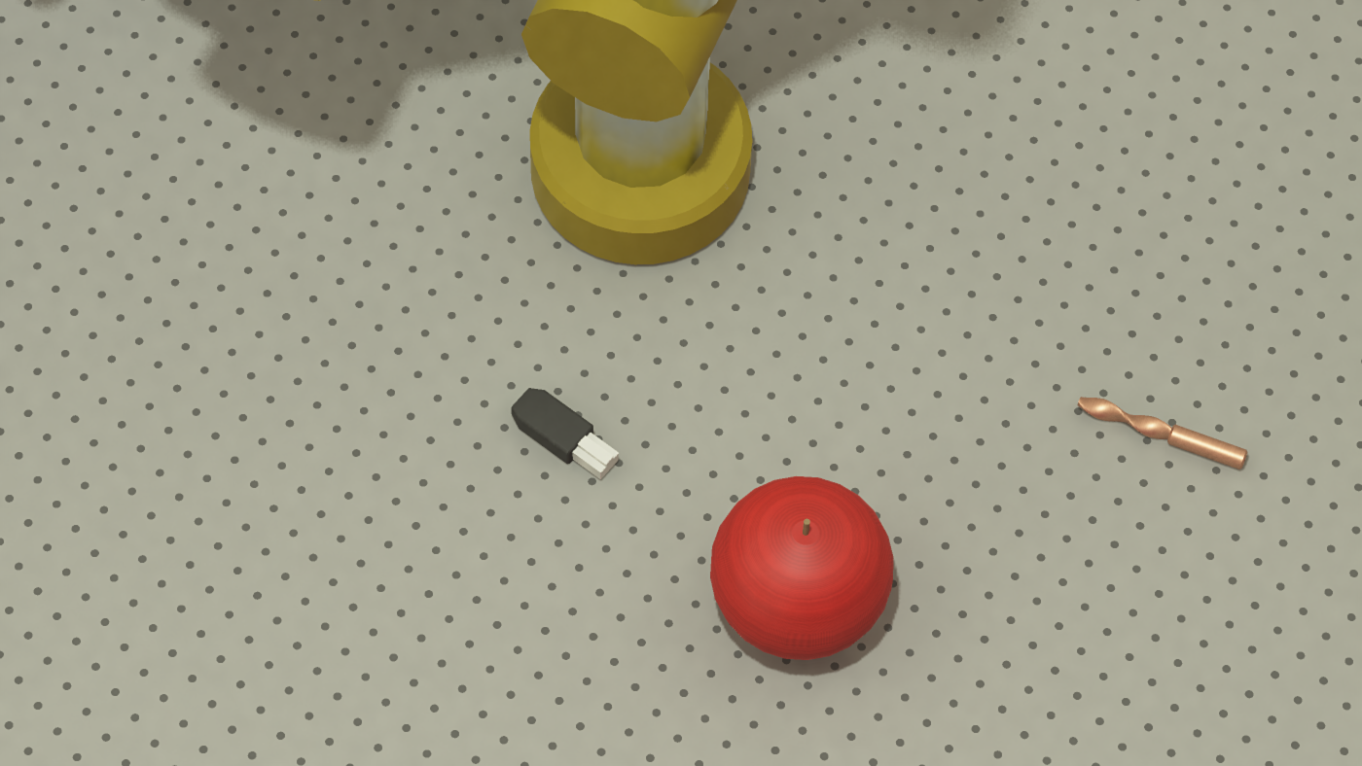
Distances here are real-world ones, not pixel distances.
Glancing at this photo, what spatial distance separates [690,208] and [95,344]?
0.252m

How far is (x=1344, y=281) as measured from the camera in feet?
5.536

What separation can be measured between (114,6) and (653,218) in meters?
0.265

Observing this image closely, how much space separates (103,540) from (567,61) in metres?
0.273

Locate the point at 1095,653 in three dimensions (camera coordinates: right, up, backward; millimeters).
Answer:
(166, -108, -1609)

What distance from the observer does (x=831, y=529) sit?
1.559 metres

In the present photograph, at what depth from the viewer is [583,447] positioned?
5.360 ft

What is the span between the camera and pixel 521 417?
5.378ft

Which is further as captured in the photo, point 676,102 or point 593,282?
point 593,282

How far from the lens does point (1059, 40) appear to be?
68.43 inches

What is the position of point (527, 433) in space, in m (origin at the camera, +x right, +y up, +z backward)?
(-0.063, -0.020, -1.644)

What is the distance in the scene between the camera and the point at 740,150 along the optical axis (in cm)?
167.0

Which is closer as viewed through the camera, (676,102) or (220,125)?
(676,102)

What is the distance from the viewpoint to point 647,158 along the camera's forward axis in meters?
1.641

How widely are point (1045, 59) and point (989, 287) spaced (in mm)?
115

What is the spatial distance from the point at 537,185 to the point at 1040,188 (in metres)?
0.214

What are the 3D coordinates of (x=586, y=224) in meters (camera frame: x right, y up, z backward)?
(-0.039, 0.066, -1.661)

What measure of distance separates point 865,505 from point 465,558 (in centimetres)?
16.7

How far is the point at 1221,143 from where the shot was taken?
5.631 feet

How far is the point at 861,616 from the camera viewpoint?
5.136 ft
